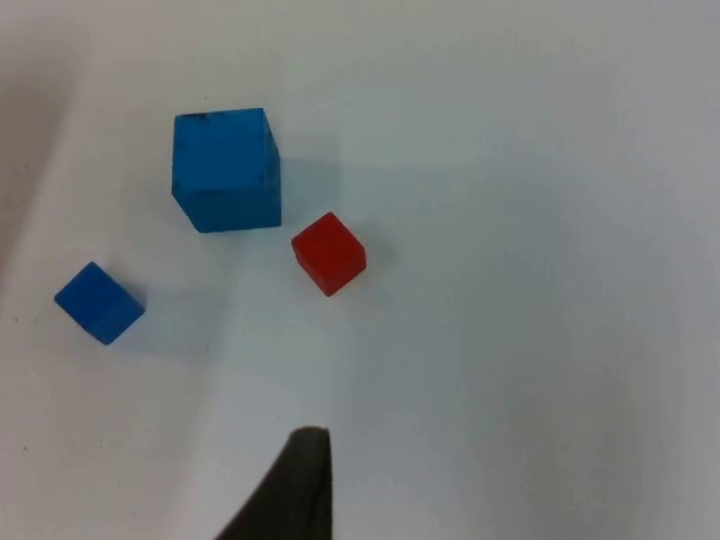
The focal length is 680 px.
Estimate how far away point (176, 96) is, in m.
0.443
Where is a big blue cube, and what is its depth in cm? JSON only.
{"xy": [226, 169], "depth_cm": 35.9}
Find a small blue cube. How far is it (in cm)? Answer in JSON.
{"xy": [99, 302], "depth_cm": 36.4}
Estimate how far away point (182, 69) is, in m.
0.450
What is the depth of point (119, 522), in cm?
35.0
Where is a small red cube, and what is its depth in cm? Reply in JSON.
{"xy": [329, 253], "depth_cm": 36.2}
